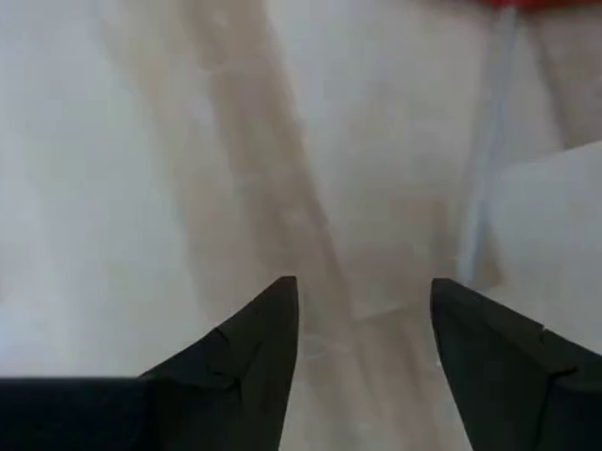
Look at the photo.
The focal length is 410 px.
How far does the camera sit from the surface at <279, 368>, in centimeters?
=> 8.2
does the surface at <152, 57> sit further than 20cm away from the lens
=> No.
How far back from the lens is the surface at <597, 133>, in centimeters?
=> 10.3
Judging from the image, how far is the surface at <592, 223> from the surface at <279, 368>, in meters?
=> 0.091
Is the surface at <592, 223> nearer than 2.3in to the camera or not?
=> No.
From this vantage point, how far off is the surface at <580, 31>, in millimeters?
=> 104
